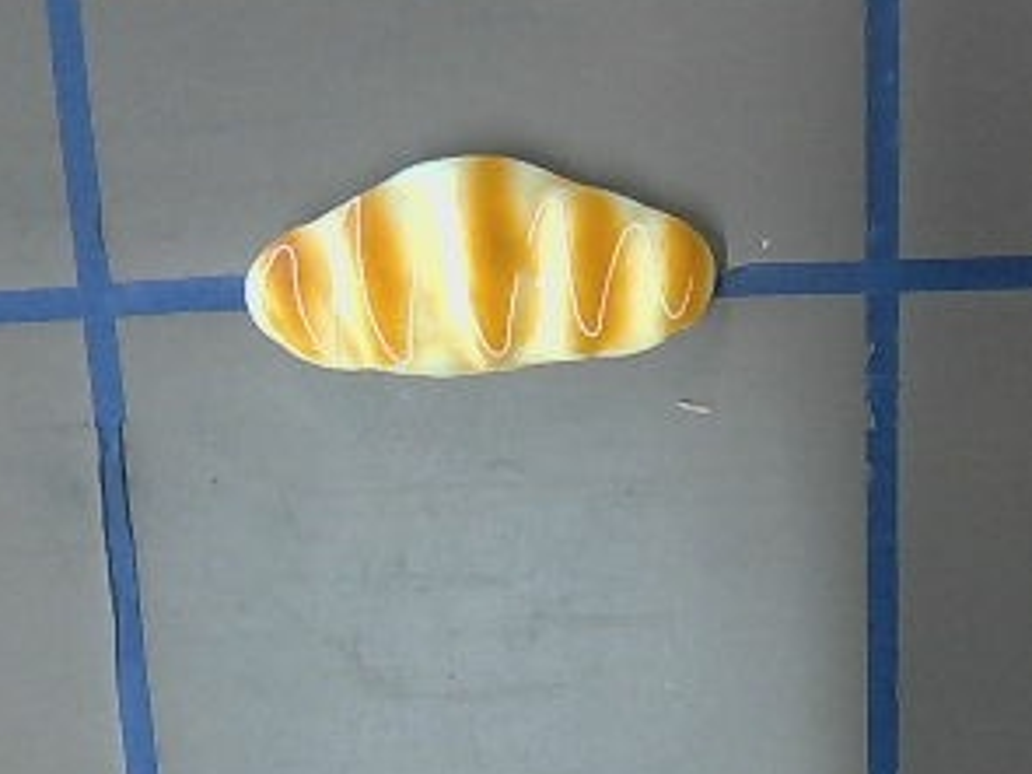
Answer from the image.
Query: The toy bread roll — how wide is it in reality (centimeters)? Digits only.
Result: 6.2
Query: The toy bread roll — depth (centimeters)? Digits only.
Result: 46.9
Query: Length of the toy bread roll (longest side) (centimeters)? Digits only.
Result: 13.3
